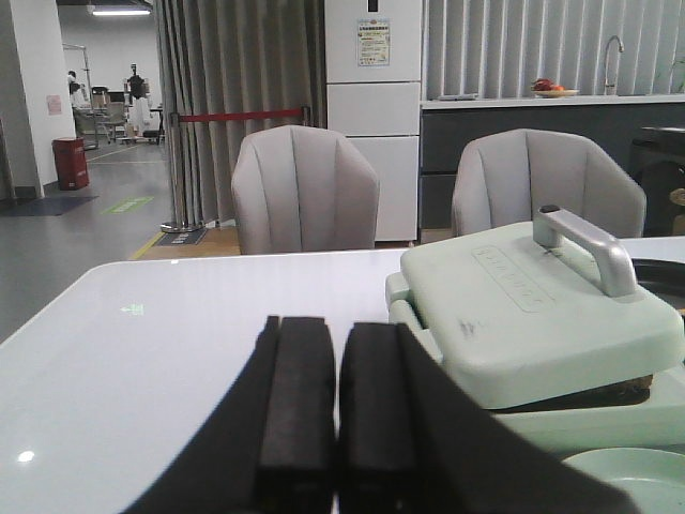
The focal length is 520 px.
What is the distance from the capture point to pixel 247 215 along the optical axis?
162.7 cm

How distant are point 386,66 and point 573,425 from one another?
3014 mm

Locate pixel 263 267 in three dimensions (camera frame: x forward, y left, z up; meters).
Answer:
(0.853, 0.130, -0.055)

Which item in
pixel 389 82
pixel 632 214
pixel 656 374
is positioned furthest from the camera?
pixel 389 82

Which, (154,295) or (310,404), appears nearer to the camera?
(310,404)

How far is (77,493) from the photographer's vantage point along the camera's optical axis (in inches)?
15.18

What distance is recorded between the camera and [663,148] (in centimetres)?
211.3

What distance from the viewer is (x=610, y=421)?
37.0 cm

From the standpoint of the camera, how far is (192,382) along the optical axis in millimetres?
527

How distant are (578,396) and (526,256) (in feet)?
0.49

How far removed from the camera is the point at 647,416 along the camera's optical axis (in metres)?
0.37

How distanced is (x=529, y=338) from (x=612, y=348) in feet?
0.17

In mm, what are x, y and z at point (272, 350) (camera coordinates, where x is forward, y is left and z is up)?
(99, 13, -22)

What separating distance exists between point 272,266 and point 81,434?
0.43 m

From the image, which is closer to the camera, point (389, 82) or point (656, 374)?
point (656, 374)

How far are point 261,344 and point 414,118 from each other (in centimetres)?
324.5

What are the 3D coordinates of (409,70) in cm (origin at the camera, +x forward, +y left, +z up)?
(315.9, -39.6, 97.7)

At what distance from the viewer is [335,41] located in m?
3.14

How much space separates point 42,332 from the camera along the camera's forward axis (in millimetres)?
650

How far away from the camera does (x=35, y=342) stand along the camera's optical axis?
628 mm

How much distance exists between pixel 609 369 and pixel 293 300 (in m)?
0.44

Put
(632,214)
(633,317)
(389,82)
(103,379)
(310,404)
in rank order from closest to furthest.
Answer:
(310,404) < (633,317) < (103,379) < (632,214) < (389,82)

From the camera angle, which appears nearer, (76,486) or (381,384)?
(381,384)
